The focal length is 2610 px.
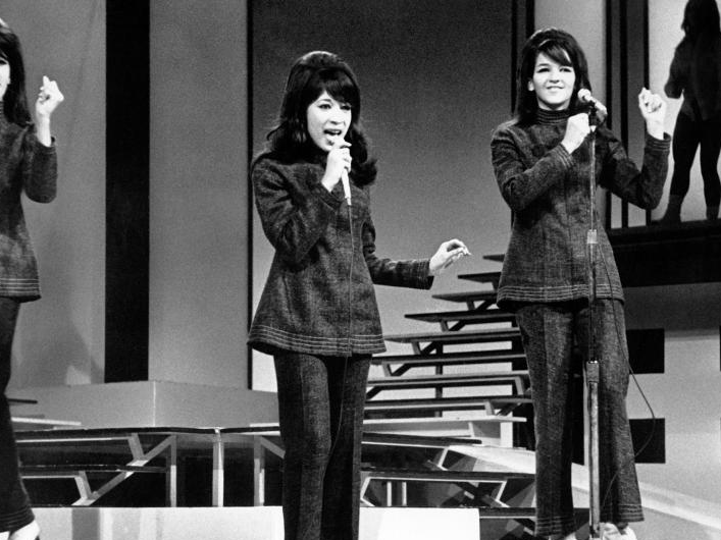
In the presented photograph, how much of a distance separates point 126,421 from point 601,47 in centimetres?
284

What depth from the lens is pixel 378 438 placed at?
871 centimetres

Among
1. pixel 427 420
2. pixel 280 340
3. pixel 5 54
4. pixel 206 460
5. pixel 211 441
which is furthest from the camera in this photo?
pixel 427 420

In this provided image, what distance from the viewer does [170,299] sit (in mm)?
12554

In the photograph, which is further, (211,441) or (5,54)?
(211,441)

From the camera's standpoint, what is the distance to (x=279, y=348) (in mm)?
5245

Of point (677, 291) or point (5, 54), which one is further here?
point (677, 291)

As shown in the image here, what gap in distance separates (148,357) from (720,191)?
2.78 metres

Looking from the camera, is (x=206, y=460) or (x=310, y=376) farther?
(x=206, y=460)

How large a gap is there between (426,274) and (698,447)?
6377 mm

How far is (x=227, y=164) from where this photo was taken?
13392 millimetres

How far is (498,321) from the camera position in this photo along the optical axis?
506 inches

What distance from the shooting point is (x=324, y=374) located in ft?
17.4

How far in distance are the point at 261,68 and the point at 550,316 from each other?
7.86 metres

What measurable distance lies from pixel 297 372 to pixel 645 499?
4.83 metres

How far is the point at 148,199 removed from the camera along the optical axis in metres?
12.4

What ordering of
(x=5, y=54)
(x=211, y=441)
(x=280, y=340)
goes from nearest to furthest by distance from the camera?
(x=280, y=340) → (x=5, y=54) → (x=211, y=441)

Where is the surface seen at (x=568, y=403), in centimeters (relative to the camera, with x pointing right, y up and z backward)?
(49, -31, -610)

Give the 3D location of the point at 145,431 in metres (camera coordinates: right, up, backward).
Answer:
(-0.67, -0.50, -8.13)

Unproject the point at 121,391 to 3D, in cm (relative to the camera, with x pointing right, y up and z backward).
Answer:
(-109, -56, -1187)

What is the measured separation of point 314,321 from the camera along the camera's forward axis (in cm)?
528

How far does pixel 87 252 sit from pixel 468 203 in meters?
2.26

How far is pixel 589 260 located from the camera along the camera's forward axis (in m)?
5.73
